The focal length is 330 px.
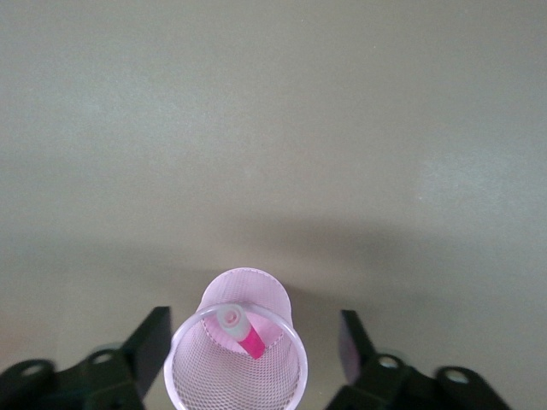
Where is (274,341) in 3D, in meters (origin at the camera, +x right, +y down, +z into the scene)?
(-0.001, 0.120, 0.298)

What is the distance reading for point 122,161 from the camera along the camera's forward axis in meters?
0.287

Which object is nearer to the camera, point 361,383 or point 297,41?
point 361,383

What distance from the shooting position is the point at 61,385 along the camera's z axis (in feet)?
0.336

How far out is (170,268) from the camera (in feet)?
0.971

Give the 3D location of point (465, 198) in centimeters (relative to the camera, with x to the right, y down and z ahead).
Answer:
(17.0, -0.9, 29.6)

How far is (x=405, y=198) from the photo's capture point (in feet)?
0.967

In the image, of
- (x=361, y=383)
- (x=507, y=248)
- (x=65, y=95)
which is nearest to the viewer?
(x=361, y=383)

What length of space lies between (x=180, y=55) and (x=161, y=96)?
3.9cm

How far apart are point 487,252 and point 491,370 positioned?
114mm

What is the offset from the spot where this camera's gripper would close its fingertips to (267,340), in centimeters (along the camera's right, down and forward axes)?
(0.2, 5.7, 13.4)

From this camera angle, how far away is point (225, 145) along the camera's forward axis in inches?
11.32

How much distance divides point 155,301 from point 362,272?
190mm

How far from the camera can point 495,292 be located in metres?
0.304

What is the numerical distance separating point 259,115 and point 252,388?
0.720ft

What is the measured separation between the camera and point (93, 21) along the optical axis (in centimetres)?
27.6

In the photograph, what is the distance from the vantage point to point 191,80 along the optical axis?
0.282 m

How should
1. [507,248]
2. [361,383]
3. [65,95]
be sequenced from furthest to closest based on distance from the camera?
[507,248]
[65,95]
[361,383]

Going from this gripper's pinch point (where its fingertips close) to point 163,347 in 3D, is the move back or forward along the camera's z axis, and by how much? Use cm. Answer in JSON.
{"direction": "back", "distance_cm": 2.0}

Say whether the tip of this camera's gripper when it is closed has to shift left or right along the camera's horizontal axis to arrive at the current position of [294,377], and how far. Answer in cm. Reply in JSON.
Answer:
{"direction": "right", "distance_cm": 2.3}

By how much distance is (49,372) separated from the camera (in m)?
0.101

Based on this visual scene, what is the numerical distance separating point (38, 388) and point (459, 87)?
0.338 meters

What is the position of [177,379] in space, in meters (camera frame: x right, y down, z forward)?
(-0.065, 0.112, 0.216)

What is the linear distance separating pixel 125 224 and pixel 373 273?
0.227 meters

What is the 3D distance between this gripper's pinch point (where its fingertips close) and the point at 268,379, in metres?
0.111

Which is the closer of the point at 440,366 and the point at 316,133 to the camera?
the point at 316,133
